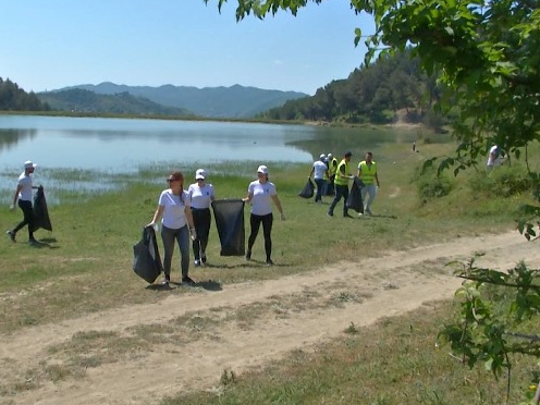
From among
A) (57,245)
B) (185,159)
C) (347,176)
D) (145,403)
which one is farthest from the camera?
(185,159)

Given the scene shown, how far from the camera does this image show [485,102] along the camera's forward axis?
2.53m

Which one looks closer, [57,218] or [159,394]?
[159,394]

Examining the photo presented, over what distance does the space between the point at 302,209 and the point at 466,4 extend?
725 inches

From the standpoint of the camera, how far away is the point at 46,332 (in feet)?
25.9

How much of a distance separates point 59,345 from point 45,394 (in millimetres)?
1318

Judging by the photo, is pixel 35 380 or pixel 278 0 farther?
pixel 35 380

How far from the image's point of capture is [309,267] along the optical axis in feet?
37.6

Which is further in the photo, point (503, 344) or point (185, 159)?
point (185, 159)

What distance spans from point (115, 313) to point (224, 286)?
1942 mm

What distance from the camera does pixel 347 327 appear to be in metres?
8.39

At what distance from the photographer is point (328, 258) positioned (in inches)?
476

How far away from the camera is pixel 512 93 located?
96.2 inches

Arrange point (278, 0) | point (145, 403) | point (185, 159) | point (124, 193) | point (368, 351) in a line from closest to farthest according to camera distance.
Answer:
point (278, 0) → point (145, 403) → point (368, 351) → point (124, 193) → point (185, 159)

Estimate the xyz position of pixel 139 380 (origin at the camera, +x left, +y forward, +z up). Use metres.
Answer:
(1.32, 6.59, -1.80)

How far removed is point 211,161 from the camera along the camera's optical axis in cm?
4358

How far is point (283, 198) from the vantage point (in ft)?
79.1

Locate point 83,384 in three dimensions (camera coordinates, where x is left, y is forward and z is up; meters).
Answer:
(1.85, 6.41, -1.80)

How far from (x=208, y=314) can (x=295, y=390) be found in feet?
9.40

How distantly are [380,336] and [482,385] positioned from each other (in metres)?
2.40

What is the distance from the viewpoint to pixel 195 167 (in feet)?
129

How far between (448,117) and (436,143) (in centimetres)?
6203

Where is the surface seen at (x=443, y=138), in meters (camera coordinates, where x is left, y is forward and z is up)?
(-19.05, 72.58, 7.01)
